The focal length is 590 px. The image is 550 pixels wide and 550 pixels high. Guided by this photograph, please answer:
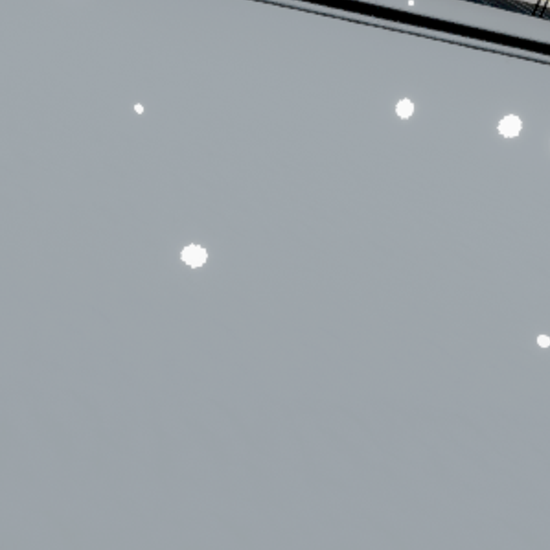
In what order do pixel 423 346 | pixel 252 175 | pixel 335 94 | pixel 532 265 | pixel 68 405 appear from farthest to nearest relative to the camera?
pixel 335 94, pixel 252 175, pixel 532 265, pixel 423 346, pixel 68 405

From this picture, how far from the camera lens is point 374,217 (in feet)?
15.6

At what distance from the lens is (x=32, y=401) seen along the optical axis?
258 centimetres

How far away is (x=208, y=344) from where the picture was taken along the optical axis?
3.11m

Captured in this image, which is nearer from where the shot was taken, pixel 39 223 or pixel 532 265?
pixel 39 223

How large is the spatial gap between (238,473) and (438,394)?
1267 millimetres

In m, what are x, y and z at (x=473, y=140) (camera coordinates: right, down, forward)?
(2.26, -1.46, 6.93)

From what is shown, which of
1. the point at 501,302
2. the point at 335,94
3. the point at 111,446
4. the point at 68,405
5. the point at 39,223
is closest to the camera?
the point at 111,446

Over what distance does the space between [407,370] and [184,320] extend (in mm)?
1268

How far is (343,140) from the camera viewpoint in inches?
238

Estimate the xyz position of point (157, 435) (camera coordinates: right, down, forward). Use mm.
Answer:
(-518, 713, 2534)

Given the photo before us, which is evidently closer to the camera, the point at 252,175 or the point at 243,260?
the point at 243,260

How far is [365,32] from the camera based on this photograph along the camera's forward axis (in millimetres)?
10481

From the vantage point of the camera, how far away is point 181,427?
259cm

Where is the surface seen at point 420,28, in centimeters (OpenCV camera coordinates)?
(263, -430, 1136)

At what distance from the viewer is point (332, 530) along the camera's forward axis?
228cm

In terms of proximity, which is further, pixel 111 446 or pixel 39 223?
pixel 39 223

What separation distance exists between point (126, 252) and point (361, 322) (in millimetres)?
1490

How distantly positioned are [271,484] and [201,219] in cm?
224

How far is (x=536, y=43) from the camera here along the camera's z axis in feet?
38.6

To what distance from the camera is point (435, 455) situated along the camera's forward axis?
273 centimetres

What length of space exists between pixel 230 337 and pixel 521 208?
3.56m

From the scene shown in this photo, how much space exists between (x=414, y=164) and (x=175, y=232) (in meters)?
2.88
